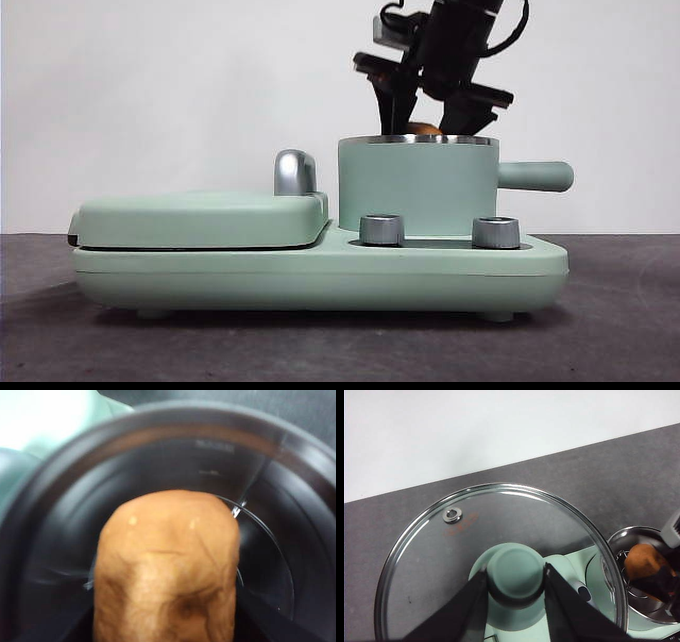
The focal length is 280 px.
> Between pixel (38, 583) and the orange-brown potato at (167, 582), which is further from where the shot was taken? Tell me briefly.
It's pixel (38, 583).
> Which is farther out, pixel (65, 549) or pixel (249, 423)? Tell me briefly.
Pixel (65, 549) is further away.
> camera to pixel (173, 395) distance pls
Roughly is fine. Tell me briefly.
It's roughly 26 centimeters from the lens.
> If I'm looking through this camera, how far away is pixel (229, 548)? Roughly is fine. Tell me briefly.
I'd estimate 8 centimeters.
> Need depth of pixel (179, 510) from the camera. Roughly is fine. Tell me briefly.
Around 8 centimeters.
